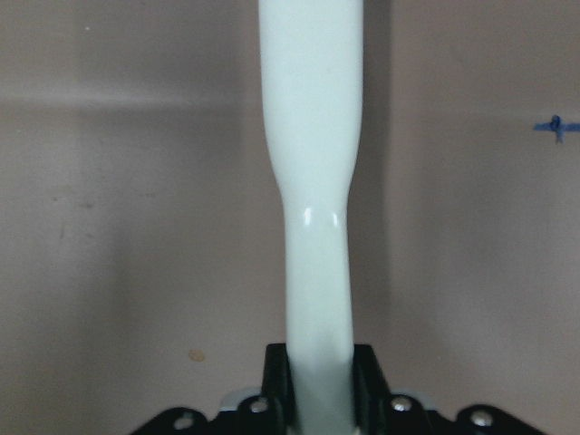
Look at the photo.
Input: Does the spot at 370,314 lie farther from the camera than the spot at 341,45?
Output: Yes.
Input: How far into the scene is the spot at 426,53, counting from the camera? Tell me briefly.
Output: 25.8cm or so.
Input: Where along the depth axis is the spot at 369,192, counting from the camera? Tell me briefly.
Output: Somewhere near 26.0cm.
